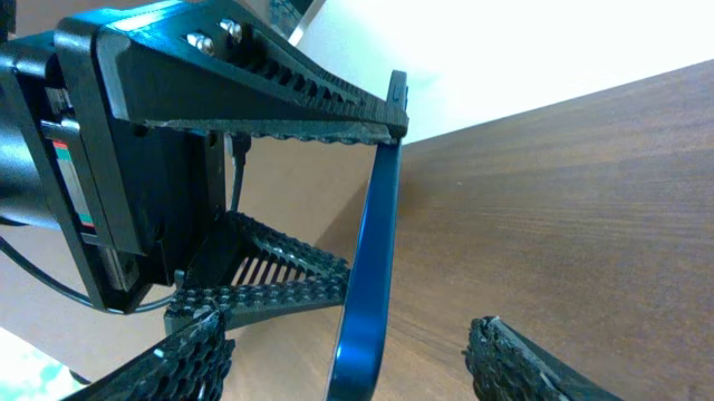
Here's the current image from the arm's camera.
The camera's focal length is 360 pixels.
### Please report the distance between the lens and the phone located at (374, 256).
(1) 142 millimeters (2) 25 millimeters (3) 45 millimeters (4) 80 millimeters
4

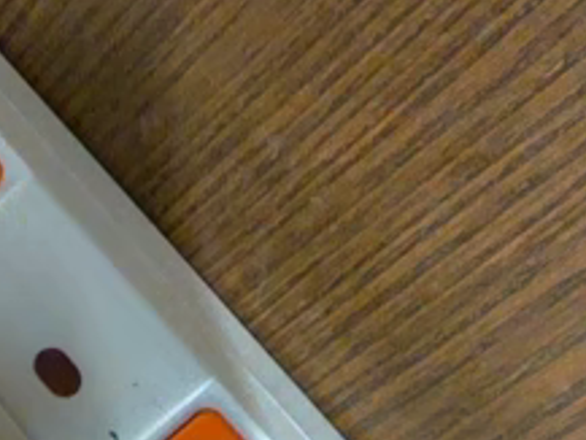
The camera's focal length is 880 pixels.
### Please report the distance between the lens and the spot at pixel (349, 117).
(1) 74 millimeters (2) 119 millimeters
2

